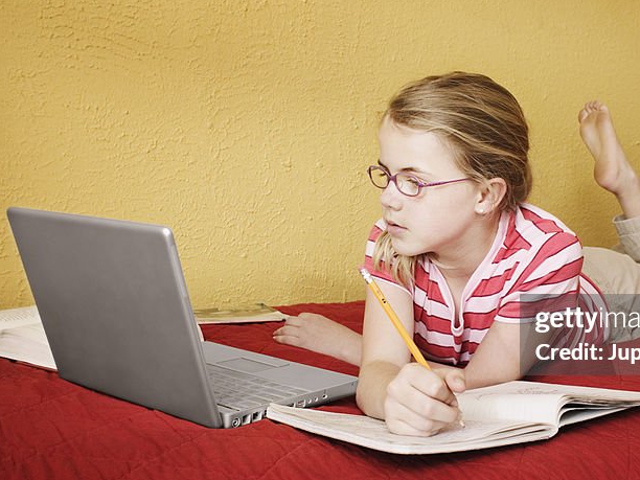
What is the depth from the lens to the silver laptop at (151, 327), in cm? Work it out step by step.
Edges: (25, 276), (356, 382)
True size across the view ≈ 35.4 cm
Size in pixels = sqrt((356 - 25)^2 + (382 - 276)^2) = 348 px
Focal length ≈ 740 px
Depth = focal length * true size / size in pixels = 740 * 35.4 / 348 = 75.3 cm
